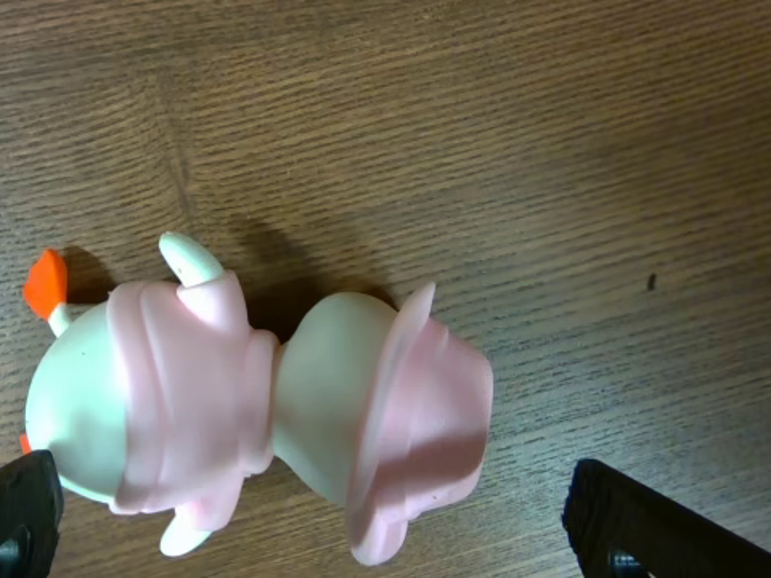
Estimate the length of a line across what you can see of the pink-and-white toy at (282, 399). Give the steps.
Actual span: about 10.0 cm
Endpoints: (31, 387), (490, 409)
Span in pixels = sqrt((490 - 31)^2 + (409 - 387)^2) = 460 px
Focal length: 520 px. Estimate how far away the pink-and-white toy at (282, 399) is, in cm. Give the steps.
Depth = focal length * actual span / span in pixels = 520 * 10.0 / 460 = 11.3 cm
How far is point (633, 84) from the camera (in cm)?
15.8
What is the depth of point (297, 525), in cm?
15.9
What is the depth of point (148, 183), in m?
0.143
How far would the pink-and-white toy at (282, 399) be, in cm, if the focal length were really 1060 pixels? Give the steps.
Depth = focal length * actual span / span in pixels = 1060 * 10.0 / 460 = 23.0 cm
